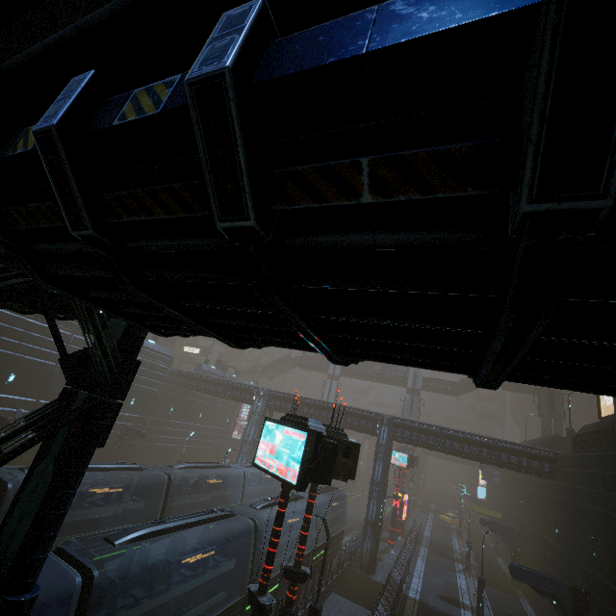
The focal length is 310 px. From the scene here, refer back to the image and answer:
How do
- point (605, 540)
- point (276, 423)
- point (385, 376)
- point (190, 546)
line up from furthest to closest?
point (385, 376), point (605, 540), point (190, 546), point (276, 423)

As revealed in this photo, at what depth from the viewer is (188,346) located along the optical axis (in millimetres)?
74500

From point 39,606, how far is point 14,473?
2587cm

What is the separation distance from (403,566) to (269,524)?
17.5 m

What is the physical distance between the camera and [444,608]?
21844 mm

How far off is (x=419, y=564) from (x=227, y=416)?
3186cm

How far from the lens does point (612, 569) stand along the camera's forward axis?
49.6 ft

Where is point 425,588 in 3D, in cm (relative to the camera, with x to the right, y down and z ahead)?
(934, 2223, 2441)

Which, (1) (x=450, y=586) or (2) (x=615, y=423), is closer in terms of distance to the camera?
(2) (x=615, y=423)

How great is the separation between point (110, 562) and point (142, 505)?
2.46 meters

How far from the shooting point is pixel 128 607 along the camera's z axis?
9.17 meters

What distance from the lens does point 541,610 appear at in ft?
80.0

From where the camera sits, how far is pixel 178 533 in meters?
18.6

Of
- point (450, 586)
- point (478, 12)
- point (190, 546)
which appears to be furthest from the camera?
point (450, 586)

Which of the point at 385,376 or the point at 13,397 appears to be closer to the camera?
the point at 13,397

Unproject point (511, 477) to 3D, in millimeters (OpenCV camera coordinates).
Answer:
(24723, 20632, 37406)

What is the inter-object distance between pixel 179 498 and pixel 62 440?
58.9 ft

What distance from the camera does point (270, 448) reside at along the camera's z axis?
952 centimetres

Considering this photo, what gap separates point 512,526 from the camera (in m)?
35.0

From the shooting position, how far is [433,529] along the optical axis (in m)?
45.6

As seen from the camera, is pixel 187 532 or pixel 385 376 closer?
pixel 187 532

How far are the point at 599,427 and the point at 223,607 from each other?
72.7 feet

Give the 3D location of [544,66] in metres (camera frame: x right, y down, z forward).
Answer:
(0.69, -0.70, 0.89)
